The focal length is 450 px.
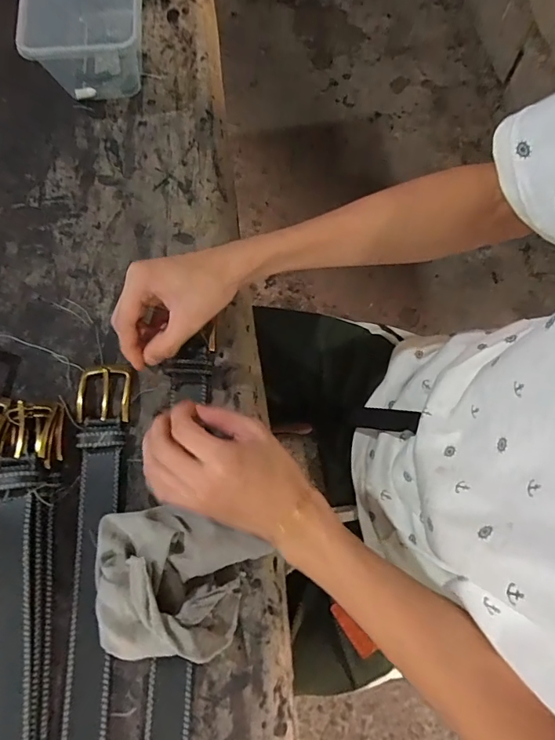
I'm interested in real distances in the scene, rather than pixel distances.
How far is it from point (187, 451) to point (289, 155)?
1.322m

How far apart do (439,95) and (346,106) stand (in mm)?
312

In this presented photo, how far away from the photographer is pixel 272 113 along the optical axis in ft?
4.669

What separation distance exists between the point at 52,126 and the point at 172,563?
47.2 cm

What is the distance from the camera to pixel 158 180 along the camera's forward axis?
0.466 m

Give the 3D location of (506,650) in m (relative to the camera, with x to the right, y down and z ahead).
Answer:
(0.140, 0.172, 0.293)

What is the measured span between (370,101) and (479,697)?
1.606 m

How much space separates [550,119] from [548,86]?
121.3 cm

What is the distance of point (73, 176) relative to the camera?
467mm

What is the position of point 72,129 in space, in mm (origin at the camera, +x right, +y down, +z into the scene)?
(-229, -268, 484)

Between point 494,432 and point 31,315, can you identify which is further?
point 31,315

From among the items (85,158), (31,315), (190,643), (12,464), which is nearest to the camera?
(190,643)

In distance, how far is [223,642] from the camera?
346 millimetres

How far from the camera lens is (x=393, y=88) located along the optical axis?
58.37 inches

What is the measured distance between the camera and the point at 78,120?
486mm

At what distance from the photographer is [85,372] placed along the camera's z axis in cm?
40.9

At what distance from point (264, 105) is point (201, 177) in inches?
45.10

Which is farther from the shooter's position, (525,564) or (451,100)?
(451,100)

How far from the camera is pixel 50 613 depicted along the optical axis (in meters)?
0.367

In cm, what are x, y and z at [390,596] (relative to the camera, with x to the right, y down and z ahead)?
(7.8, 15.7, 32.7)

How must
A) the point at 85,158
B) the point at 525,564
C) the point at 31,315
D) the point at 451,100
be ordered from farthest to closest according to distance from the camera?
the point at 451,100 → the point at 85,158 → the point at 31,315 → the point at 525,564

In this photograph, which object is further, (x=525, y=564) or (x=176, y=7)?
(x=176, y=7)

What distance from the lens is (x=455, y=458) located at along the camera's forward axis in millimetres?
376
